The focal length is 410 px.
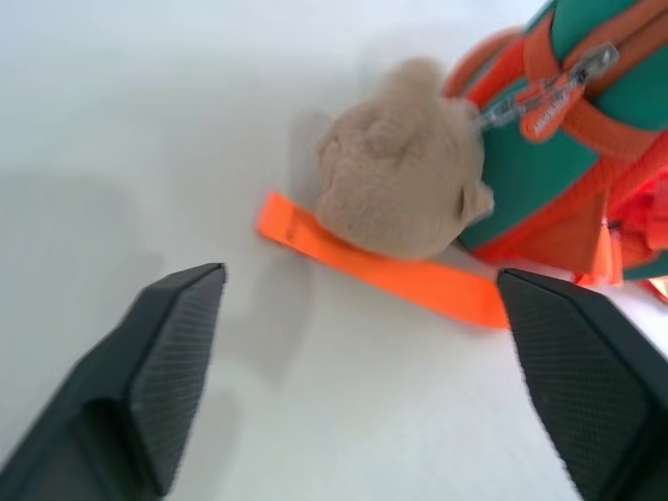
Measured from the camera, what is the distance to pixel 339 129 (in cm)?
17.3

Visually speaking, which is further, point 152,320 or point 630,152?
point 630,152

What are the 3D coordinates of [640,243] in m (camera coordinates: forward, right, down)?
(0.231, 0.174, -0.005)

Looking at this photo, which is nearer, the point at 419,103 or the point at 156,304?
the point at 156,304

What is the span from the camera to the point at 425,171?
0.16m

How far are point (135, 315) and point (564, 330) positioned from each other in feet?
0.25

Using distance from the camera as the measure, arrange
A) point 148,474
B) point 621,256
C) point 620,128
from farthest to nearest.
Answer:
point 621,256, point 620,128, point 148,474

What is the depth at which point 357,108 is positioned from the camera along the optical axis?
6.68 inches

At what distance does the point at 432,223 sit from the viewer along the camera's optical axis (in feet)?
0.56

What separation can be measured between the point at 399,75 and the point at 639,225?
0.546 feet

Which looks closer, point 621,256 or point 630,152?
point 630,152

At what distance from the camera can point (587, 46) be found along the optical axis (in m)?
0.14

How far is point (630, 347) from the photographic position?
64 mm

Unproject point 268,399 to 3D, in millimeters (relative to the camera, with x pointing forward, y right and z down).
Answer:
(161, -26, 58)

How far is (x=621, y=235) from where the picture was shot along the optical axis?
233 millimetres

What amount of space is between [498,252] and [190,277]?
0.17 meters

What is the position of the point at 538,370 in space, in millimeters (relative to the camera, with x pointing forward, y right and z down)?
(84, 42, 24)

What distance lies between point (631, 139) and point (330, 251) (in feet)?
0.41

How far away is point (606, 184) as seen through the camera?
0.535ft

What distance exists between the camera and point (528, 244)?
202 millimetres

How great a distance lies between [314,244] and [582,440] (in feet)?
0.45

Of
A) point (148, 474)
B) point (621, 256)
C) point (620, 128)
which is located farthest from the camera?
point (621, 256)

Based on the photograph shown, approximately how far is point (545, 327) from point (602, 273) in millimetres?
145
